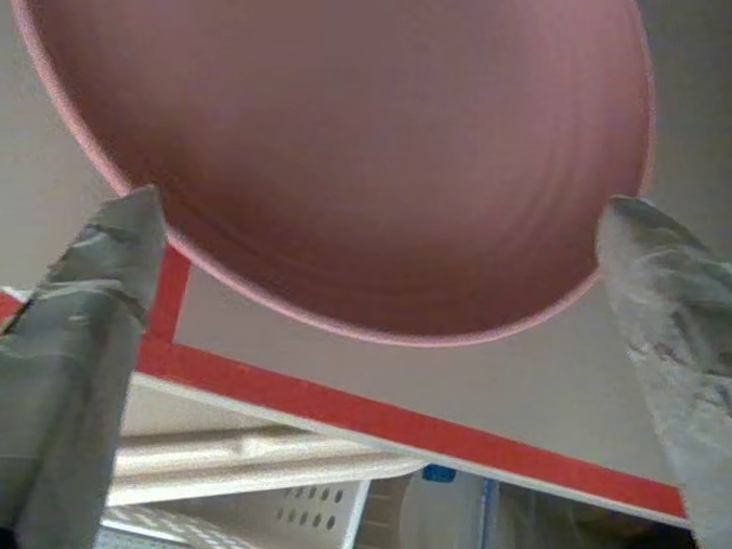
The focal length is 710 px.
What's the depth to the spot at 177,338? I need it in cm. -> 16.4 centimeters.
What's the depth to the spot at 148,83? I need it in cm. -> 16.3 centimeters.
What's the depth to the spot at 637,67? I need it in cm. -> 22.9 centimeters.
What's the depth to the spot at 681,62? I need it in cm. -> 28.7 centimeters.
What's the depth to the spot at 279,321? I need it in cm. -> 17.6 centimeters.
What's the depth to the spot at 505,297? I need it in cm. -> 18.9 centimeters.
